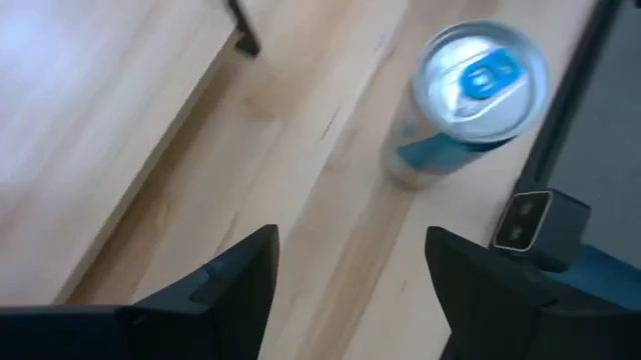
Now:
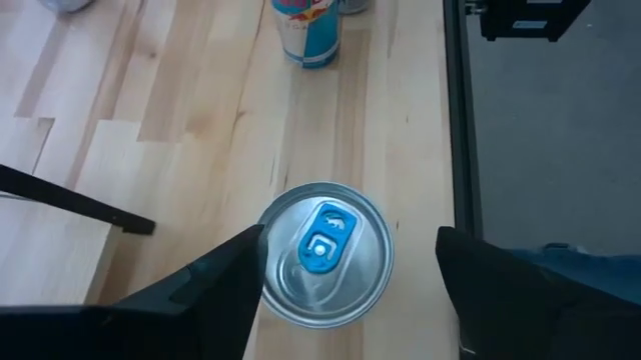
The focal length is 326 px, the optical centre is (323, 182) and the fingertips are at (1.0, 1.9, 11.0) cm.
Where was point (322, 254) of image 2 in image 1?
[478, 85]
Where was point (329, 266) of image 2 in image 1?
[481, 95]
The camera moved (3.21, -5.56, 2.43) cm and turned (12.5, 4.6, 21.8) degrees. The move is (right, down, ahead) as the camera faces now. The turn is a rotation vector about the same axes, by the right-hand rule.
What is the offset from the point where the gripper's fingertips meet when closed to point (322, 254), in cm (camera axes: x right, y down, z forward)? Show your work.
Same point in image 1: (478, 85)
Lens distortion: small
Without the rotation = (478, 85) rotated by (-12.5, -4.6, -21.8) degrees = (410, 118)
Parallax in y = 118 − 254 = -136 px
Pixels from centre = 118 − 182 = -64 px
Depth = (focal length × move down − pixels from centre × move ahead) / parallax = (326 × (-5.56) − (-64) × 2.43) / (-136) = (-1812.56 − (-155.52)) / (-136) = -1657.04 / (-136) = 12.2 cm
Right of the camera = (x − centre x) × depth / focal length = (322 − 323) × 12.2 / 326 = 0.0 cm
Down from the camera = (y − centre y) × depth / focal length = (254 − 182) × 12.2 / 326 = 2.7 cm
Offset = (right, down, depth) − fingertips = (0.0, 2.7, 12.2) − (1.0, 1.9, 11.0) = (-1.0, 0.8, 1.2) cm
Between the fingers? maybe
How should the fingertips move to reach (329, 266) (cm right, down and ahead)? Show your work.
Same point in image 1: (481, 95)
Lens distortion: small
Without the rotation = (481, 95) rotated by (-12.5, -4.6, -21.8) degrees = (417, 125)
Parallax in y = 125 − 266 = -141 px
Pixels from centre = 125 − 182 = -57 px
Depth = (focal length × move down − pixels from centre × move ahead) / parallax = (326 × (-5.56) − (-57) × 2.43) / (-141) = (-1812.56 − (-138.51)) / (-141) = -1674.05 / (-141) = 11.9 cm
Right of the camera = (x − centre x) × depth / focal length = (329 − 323) × 11.9 / 326 = 0.2 cm
Down from the camera = (y − centre y) × depth / focal length = (266 − 182) × 11.9 / 326 = 3.1 cm
Offset = (right, down, depth) − fingertips = (0.2, 3.1, 11.9) − (1.0, 1.9, 11.0) = (-0.8, 1.2, 0.9) cm
Between the fingers? maybe
